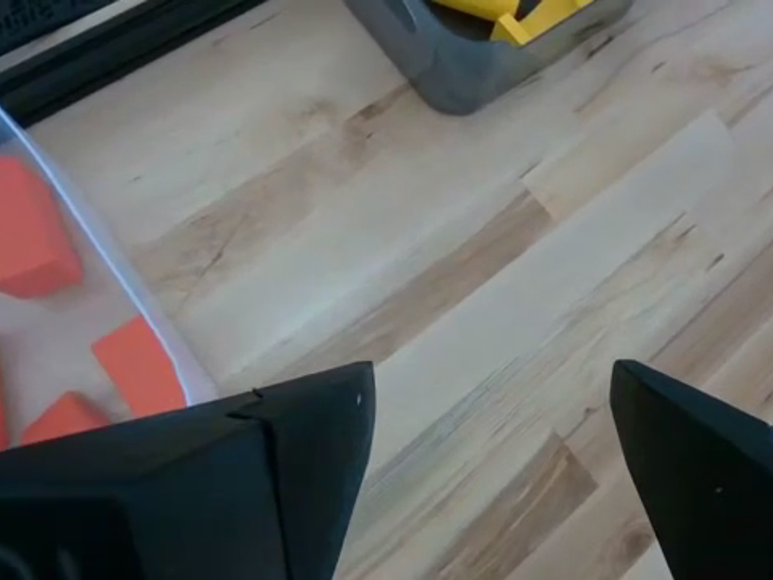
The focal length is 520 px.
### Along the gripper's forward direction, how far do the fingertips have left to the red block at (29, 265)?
13.6 centimeters

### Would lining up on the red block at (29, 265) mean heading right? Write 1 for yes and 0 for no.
0

